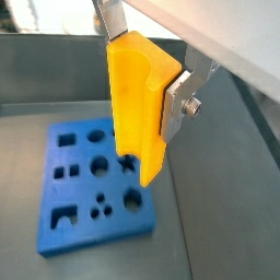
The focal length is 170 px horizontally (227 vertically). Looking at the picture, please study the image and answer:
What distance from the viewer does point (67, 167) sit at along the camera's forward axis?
1.266ft

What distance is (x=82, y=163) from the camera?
1.293 feet

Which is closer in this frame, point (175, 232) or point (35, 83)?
point (175, 232)

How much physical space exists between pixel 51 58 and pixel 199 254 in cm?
51.1

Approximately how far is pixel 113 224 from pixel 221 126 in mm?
293

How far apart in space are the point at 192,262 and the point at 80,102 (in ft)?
1.484

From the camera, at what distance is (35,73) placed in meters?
0.478

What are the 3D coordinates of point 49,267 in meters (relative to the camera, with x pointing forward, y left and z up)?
(0.339, 0.175, -0.192)

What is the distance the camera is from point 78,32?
50.7 cm

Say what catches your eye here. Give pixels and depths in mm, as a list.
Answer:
- block (93, 186): 372 mm

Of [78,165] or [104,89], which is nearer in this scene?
[78,165]

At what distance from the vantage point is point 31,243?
35.5 centimetres

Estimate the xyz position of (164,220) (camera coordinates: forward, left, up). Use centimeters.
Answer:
(40.4, -6.6, -14.3)

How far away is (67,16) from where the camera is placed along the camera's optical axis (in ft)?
1.712

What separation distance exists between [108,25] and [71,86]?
435mm

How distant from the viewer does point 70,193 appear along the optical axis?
0.360 m

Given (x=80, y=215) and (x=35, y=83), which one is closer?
(x=80, y=215)

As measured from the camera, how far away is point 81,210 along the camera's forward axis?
34.6 centimetres
